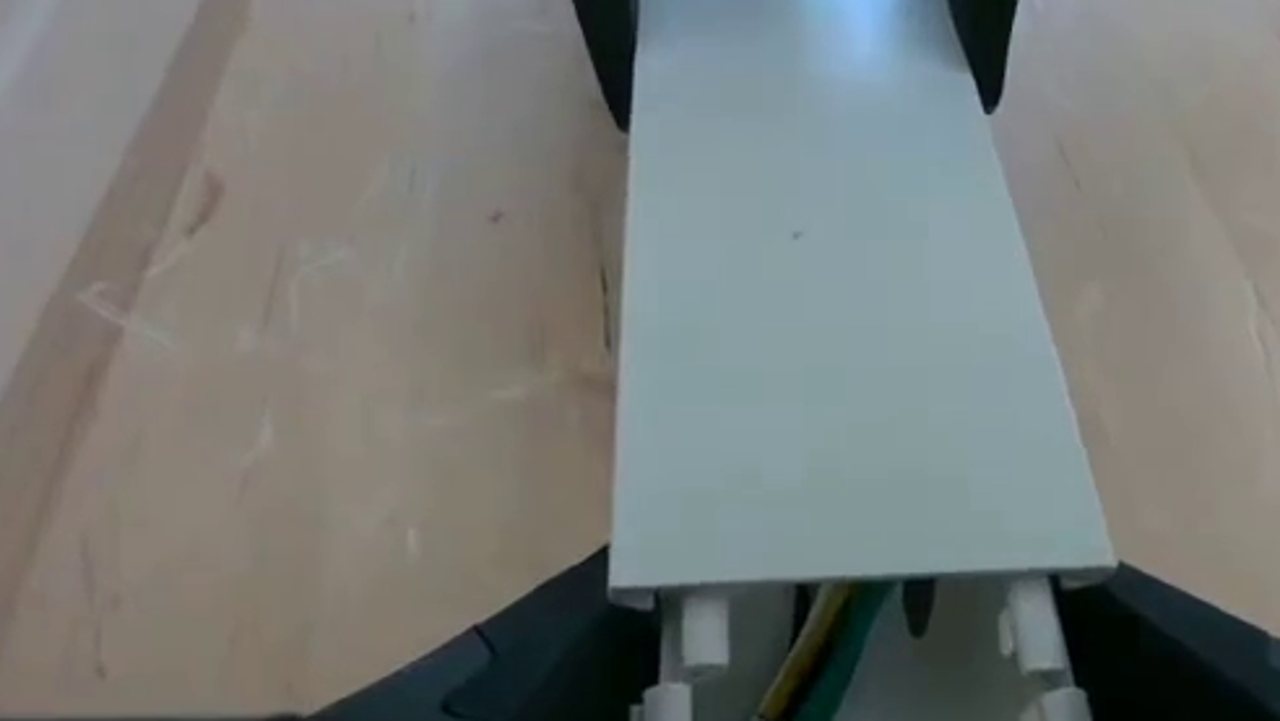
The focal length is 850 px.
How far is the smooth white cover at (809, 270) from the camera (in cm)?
10.0
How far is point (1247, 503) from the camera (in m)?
0.14
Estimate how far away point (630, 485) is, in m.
0.08
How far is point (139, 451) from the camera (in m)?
0.14
